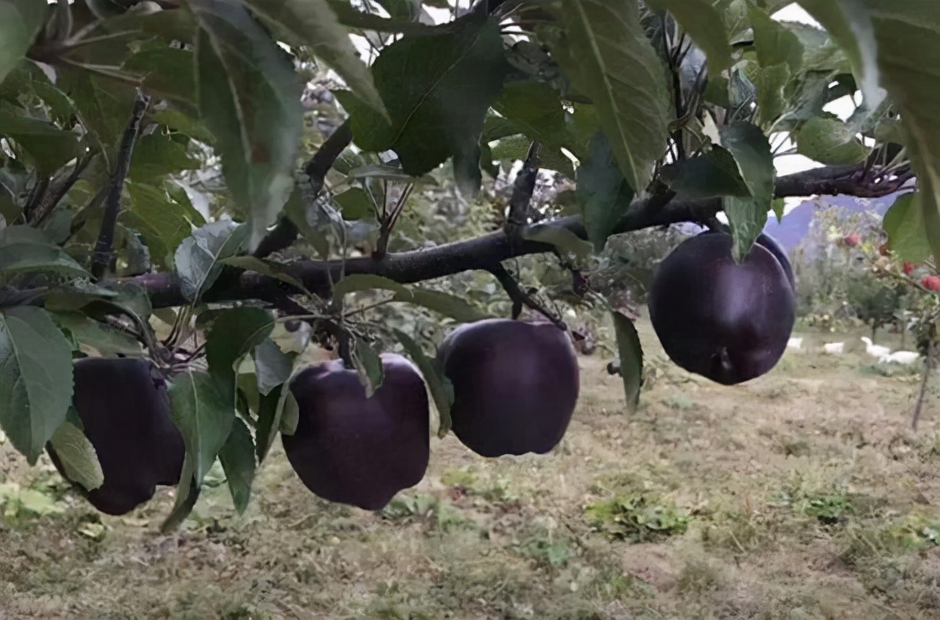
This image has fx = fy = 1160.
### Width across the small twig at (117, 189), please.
approx. 0.9 cm

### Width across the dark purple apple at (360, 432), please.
approx. 9.2 cm

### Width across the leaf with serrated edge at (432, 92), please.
approx. 5.8 cm

